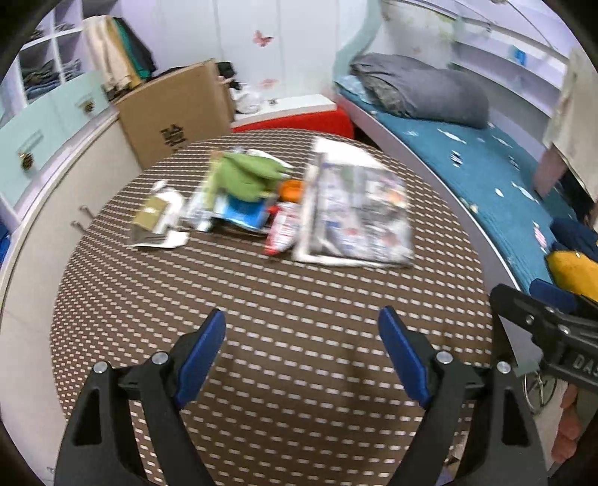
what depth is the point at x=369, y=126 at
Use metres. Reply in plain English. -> Somewhere near 1.140 metres.
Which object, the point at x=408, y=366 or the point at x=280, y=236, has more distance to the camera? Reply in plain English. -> The point at x=280, y=236, it's more distant.
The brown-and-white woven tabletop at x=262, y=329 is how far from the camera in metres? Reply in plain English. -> It's about 0.167 metres away.
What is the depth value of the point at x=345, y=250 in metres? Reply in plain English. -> Maybe 0.190 metres.
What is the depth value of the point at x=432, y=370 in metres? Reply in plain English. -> Looks like 0.066 metres.
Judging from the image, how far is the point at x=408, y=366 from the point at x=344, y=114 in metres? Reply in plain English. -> Approximately 1.508 metres.
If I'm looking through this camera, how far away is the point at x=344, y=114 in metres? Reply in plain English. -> Roughly 1.261 metres.
